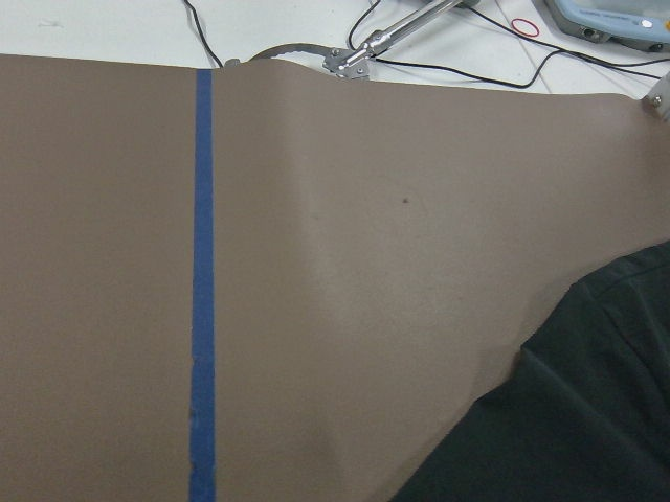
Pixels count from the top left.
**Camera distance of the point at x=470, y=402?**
23 cm

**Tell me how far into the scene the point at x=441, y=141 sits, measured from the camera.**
34 cm

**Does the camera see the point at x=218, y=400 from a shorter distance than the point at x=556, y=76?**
yes

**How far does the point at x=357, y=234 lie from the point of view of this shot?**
28 cm

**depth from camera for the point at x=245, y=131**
31 cm

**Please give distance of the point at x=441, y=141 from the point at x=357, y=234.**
11 cm

